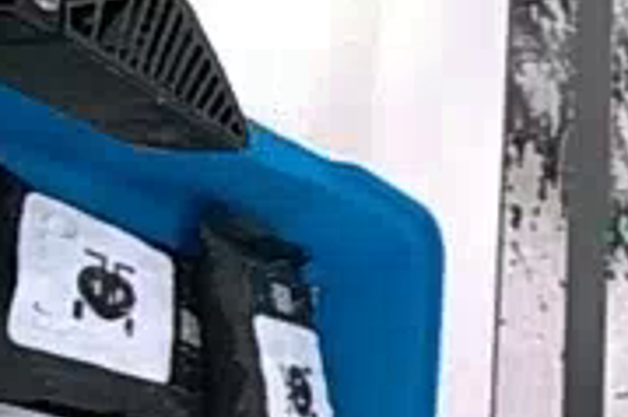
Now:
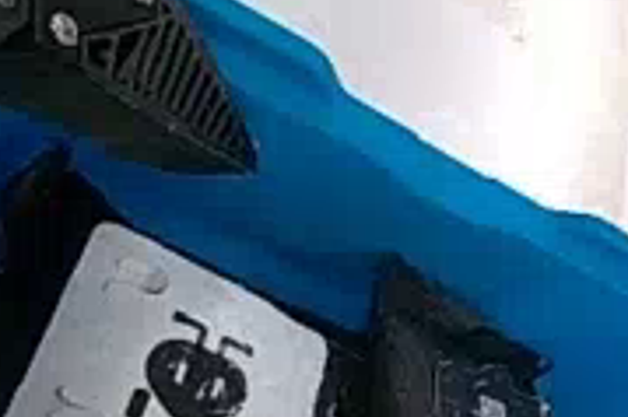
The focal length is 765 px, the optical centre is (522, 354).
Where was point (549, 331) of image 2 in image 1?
[321, 239]
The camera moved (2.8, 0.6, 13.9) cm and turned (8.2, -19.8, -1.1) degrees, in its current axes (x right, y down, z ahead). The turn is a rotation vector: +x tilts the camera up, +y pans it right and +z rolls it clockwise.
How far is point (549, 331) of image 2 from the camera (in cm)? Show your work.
Same point in image 1: (321, 239)
Lens distortion: small
Without the rotation = (321, 239) rotated by (-8.2, 19.8, 1.1) degrees = (592, 351)
Parallax in x = 592 - 549 = 43 px
Pixels from centre = 592 - 522 = 70 px
Depth = (focal length · move right - pixels from centre · move ahead) / parallax = (765 · 2.8 - 70 · 13.9) / 43 = (2142 - 973) / 43 = 1169 / 43 = 27.2 cm
